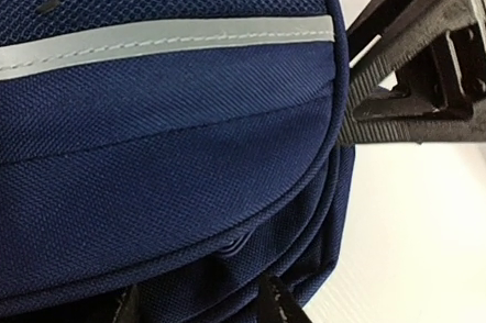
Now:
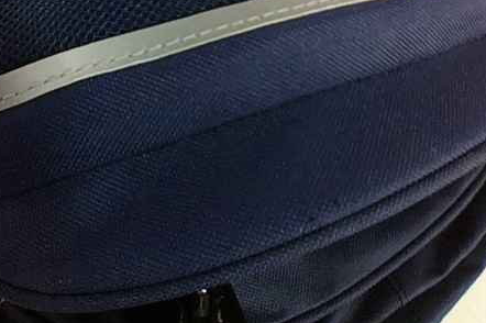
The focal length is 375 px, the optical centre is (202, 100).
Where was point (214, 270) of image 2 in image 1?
moved
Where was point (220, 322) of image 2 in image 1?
on the gripper
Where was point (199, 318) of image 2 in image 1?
on the gripper
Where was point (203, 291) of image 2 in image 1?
on the gripper
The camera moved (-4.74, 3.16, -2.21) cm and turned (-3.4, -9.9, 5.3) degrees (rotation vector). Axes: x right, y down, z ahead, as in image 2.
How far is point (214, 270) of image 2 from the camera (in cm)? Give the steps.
Same point in image 1: it moved, so can't triangulate
Depth by eye ≈ 7.9 cm
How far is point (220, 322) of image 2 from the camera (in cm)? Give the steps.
Same point in image 1: it moves with the camera, so can't triangulate
Depth by eye ≈ 7.0 cm
